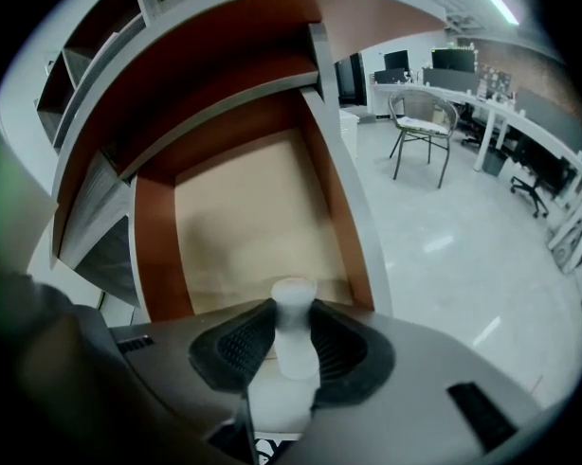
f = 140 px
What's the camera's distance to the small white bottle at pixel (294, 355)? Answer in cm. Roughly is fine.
10

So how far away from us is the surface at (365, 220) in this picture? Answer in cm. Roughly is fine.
7

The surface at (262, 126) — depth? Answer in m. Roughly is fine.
0.12

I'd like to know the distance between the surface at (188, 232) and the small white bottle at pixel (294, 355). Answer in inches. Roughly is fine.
6

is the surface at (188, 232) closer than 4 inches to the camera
Nope

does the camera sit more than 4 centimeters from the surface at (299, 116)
Yep

